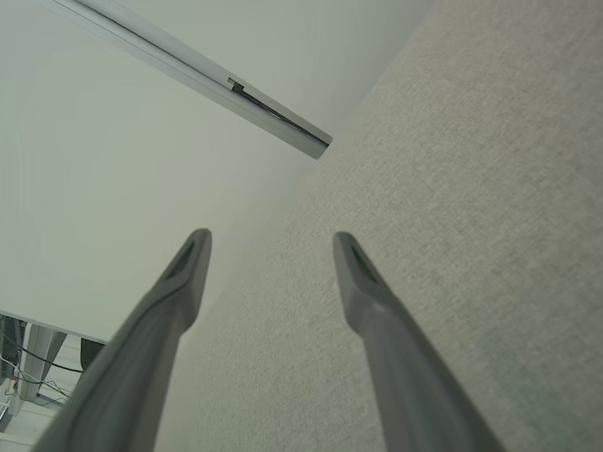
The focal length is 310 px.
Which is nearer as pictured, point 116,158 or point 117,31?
point 117,31

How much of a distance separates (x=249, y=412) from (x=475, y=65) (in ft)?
1.087

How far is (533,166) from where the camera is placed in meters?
0.156

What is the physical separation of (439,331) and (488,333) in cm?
2.3

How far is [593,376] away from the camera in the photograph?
11.0 centimetres

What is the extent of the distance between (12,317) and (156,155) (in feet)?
2.831

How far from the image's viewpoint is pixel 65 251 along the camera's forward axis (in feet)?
2.646

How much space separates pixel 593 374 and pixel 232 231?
30.21 inches

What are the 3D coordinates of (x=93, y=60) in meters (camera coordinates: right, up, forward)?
(-0.396, 0.317, 0.542)

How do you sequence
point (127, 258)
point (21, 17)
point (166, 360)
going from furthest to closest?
1. point (127, 258)
2. point (21, 17)
3. point (166, 360)

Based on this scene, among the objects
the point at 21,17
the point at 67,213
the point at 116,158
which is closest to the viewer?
the point at 21,17

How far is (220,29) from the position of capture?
537 mm

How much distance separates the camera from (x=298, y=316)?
26.7 cm

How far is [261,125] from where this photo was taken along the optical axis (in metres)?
0.658

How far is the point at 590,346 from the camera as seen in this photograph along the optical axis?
0.114m

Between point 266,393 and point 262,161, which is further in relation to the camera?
point 262,161

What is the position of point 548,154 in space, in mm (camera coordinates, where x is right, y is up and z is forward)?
(118, 34, 152)

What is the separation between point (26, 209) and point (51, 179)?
0.134m

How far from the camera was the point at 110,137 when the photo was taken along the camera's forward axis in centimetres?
63.4

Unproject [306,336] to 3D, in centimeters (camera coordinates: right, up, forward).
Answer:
(0.3, -8.9, 24.7)

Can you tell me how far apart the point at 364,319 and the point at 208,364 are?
387 mm

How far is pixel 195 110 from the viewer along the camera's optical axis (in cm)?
62.1

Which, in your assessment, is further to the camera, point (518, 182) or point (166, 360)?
point (518, 182)
